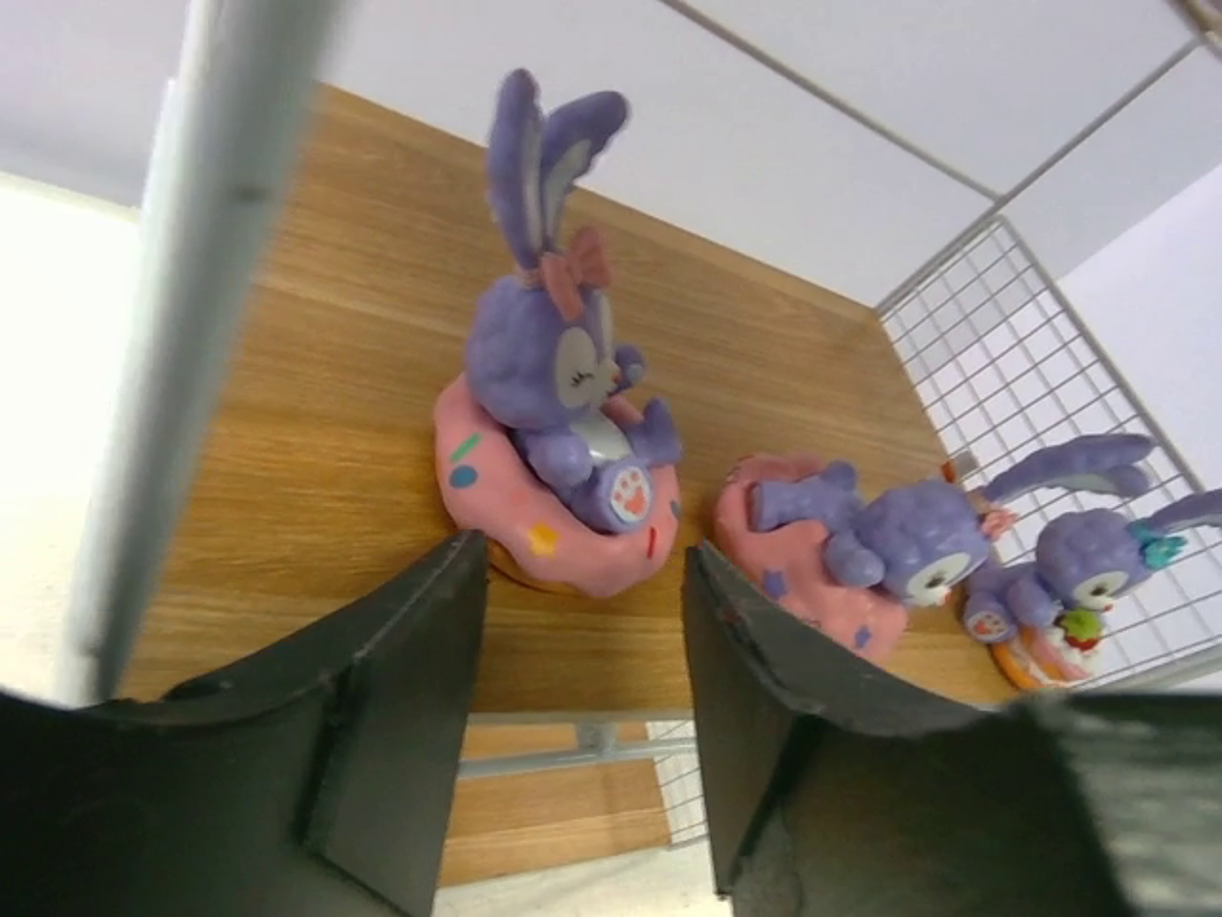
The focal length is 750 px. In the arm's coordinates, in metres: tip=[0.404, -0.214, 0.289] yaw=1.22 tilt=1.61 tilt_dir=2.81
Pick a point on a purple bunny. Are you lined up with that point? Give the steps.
Purple bunny: at (545, 362)
Where the gripper would land, going straight down: (581, 553)
Gap right in the image ≈ -0.024 m
Gap up in the image ≈ 0.017 m
Image right, in the arm's axes = (cos(yaw), sin(yaw)) = (cos(1.22), sin(1.22)) = (0.344, 0.939)
Image up, in the arm's axes = (-sin(yaw), cos(yaw)) = (-0.939, 0.344)
Move = gap right × image right + gap up × image up = -0.024 × (0.344, 0.939) + 0.017 × (-0.939, 0.344) = (-0.024, -0.017) m
New position = tip + move = (0.404, -0.214) + (-0.024, -0.017) = (0.380, -0.231) m
Distance to move = √((-0.024)² + (-0.017)²) = 0.029 m
Lined up (within 0.02 m)? 0.029 ≥ 0.02, so no
